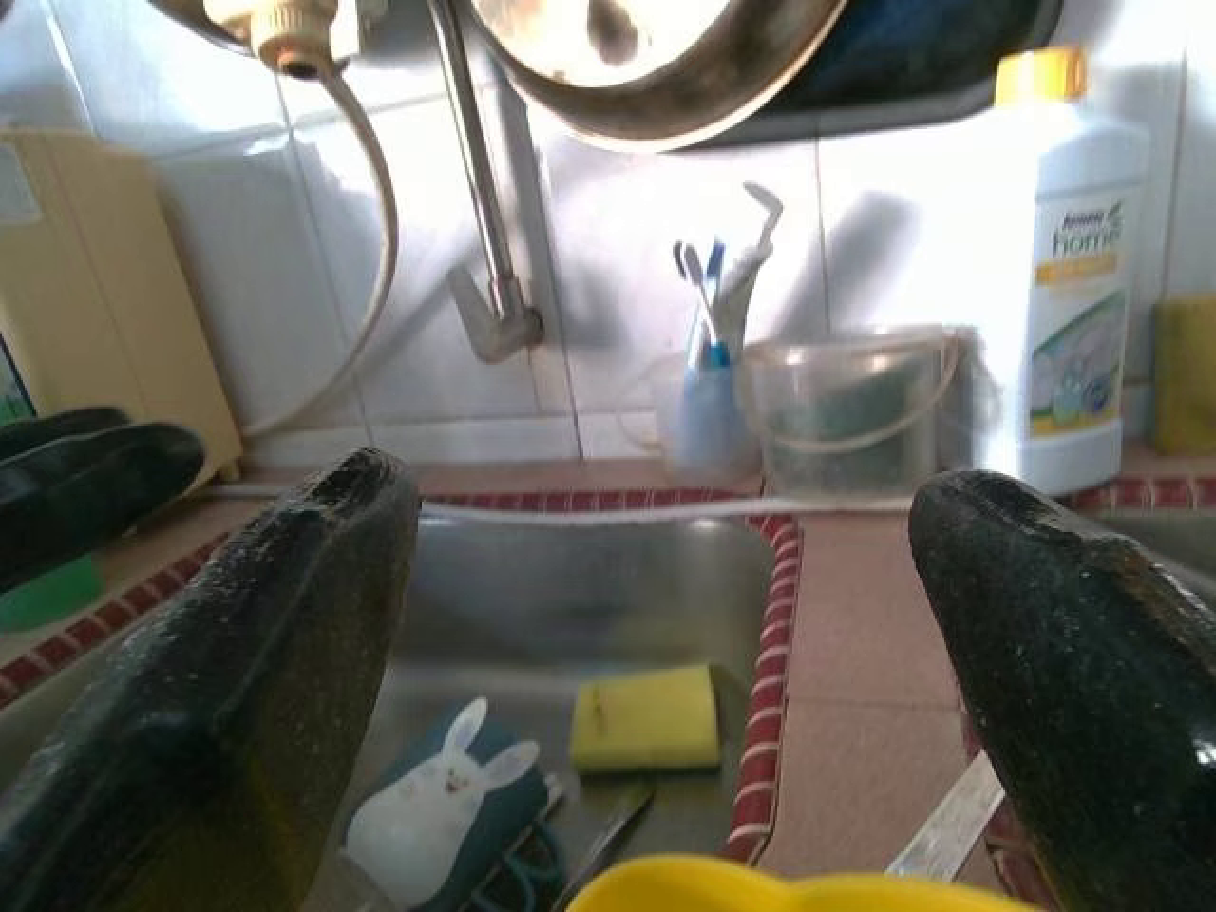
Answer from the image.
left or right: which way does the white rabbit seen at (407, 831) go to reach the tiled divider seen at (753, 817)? right
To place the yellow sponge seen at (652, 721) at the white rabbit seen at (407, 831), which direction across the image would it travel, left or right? left
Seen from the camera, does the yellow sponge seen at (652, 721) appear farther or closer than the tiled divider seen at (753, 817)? farther
